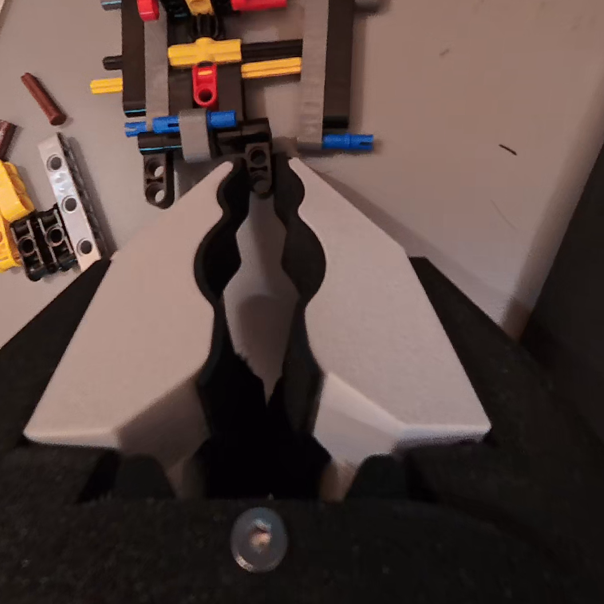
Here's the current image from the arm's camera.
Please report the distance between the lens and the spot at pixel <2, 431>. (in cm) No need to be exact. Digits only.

7

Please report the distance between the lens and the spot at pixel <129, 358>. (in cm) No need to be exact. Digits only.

8

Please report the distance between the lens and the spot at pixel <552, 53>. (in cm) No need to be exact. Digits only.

14

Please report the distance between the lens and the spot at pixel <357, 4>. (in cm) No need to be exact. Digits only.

13

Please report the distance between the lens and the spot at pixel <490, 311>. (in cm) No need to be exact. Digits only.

14

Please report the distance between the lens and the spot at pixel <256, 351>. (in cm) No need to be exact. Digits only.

15

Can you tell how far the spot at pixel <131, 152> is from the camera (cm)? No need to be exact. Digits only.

15

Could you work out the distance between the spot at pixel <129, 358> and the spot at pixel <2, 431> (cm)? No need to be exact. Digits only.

2

